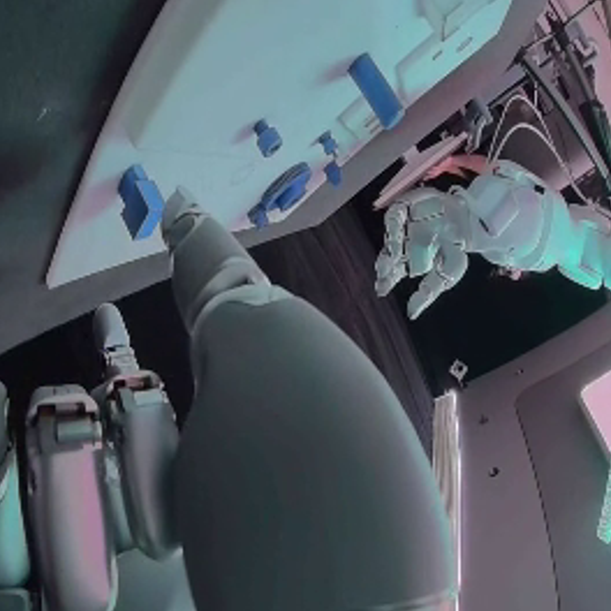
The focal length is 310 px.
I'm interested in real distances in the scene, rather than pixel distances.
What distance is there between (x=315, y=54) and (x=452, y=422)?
2769mm

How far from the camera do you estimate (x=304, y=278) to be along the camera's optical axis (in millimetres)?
1314

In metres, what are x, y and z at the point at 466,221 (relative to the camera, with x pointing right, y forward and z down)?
(0.224, 0.414, -0.094)

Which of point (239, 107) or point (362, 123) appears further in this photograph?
point (362, 123)

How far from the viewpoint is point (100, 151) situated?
0.112 meters

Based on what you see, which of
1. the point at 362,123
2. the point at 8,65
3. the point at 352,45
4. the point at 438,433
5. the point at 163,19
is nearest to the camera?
the point at 8,65

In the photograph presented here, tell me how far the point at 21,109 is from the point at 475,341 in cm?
324.4

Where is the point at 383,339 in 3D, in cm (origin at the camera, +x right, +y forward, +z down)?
(48.9, 197.2, 15.8)

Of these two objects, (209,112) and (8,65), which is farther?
(209,112)

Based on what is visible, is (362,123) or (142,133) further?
(362,123)

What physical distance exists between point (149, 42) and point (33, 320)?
0.668 ft

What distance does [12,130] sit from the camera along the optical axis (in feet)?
0.232

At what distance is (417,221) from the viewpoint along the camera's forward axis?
0.427m

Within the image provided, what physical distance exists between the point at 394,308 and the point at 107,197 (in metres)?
2.487

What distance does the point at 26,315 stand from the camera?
16.8cm

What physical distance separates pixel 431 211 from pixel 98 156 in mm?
410

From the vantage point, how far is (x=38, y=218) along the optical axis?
0.371 feet

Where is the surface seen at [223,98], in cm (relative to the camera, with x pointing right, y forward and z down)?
(-3.1, 12.6, -7.5)

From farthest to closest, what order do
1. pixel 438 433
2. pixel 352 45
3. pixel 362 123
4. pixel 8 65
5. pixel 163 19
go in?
pixel 438 433 > pixel 362 123 > pixel 352 45 > pixel 163 19 > pixel 8 65

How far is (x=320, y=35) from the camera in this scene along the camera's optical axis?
5.13 inches

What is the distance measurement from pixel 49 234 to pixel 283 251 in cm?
113.2

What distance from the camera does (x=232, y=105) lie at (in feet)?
0.446

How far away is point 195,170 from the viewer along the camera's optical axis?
187 mm
